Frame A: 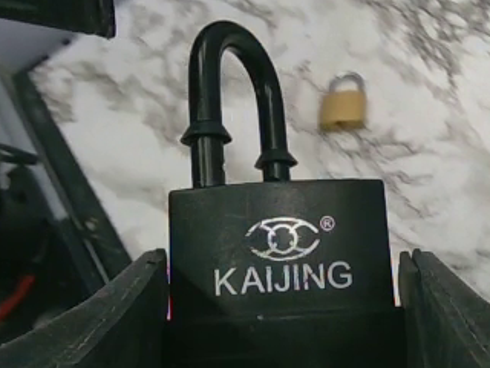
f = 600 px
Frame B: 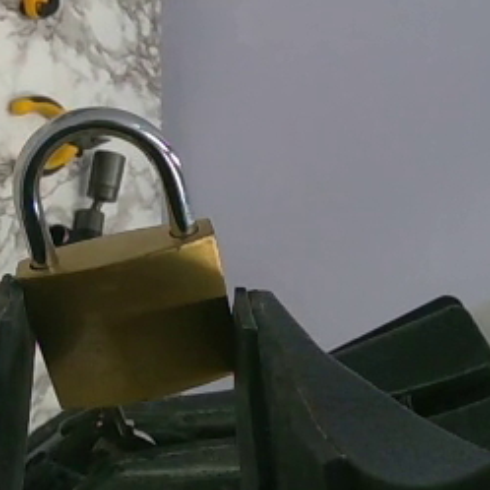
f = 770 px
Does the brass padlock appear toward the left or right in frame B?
left

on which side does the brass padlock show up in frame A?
right

